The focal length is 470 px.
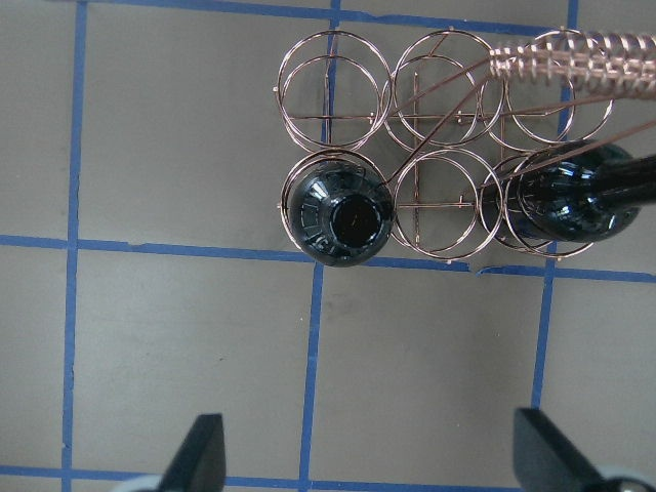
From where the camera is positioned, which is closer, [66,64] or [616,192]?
[616,192]

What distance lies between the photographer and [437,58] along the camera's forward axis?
1.529ft

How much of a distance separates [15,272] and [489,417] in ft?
1.655

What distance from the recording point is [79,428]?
483 mm

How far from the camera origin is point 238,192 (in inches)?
18.51

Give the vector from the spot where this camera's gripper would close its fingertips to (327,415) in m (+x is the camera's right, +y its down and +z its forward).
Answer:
(-0.018, 0.119, 0.332)

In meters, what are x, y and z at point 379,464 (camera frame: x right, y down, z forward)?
(0.048, 0.233, 0.498)

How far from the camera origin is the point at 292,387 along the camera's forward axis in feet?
1.601

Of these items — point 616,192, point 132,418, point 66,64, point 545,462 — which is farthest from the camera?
point 132,418

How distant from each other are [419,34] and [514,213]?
0.218 metres

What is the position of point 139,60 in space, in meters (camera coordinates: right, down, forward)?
(-0.188, -0.176, 0.457)

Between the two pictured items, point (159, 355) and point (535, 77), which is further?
point (159, 355)

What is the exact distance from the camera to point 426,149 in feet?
1.553

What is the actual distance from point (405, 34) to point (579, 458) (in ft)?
1.428

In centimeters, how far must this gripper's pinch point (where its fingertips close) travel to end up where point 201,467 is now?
6.0

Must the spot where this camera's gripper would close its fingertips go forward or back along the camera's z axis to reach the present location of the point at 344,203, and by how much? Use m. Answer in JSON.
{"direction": "forward", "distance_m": 0.061}

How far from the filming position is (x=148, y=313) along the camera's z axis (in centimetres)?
47.7

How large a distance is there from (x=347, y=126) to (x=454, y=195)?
0.417 feet

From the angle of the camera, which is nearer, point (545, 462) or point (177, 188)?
point (545, 462)

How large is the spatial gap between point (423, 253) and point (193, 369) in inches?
10.36

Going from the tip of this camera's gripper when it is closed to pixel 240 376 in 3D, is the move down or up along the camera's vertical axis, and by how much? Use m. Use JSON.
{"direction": "down", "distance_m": 0.077}

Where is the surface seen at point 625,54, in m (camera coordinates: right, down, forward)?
(0.092, -0.060, 0.149)

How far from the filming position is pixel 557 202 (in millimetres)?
318

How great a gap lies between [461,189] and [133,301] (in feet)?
1.144

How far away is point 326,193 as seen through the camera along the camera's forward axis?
306 millimetres

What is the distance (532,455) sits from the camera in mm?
131

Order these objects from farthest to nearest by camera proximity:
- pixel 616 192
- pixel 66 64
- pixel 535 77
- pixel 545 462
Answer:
pixel 66 64 → pixel 616 192 → pixel 535 77 → pixel 545 462
